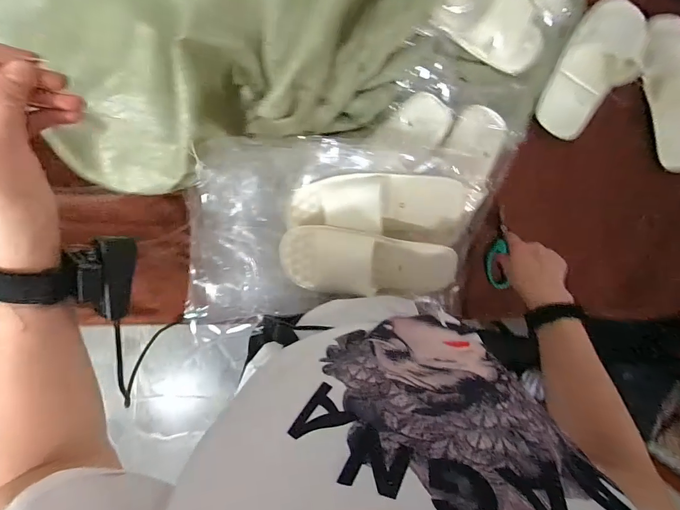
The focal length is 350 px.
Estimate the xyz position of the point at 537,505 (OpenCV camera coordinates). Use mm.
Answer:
(119, 151, 213)

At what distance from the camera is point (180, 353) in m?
1.323

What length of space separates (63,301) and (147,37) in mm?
357

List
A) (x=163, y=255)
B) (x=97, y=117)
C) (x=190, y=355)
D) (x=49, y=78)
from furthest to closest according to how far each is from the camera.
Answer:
(x=190, y=355)
(x=163, y=255)
(x=97, y=117)
(x=49, y=78)

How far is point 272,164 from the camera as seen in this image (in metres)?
0.536

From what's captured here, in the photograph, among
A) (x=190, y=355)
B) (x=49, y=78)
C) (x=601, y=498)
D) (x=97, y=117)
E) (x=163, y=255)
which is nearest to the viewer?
(x=601, y=498)

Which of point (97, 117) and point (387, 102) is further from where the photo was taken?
point (387, 102)

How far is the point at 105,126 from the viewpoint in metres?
0.481

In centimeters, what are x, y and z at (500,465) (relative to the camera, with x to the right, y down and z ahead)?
(10.8, 14.1, 23.6)

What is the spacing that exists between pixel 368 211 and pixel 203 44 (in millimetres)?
293

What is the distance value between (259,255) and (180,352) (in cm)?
95.9

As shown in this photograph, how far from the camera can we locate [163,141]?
49.6 cm

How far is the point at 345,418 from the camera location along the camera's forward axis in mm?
240

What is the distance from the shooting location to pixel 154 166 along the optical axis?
0.508 metres

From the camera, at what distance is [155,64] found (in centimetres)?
46.2

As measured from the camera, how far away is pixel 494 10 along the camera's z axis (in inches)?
22.47

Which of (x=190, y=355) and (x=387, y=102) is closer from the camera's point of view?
(x=387, y=102)

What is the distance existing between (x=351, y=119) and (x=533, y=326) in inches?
16.07

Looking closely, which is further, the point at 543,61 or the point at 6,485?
the point at 543,61

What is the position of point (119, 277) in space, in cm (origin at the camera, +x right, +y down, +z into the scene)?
(-18.6, 1.9, 29.8)

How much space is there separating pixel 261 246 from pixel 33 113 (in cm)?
34.0

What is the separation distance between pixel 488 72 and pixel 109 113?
594 millimetres

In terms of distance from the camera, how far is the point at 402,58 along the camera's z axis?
0.579m
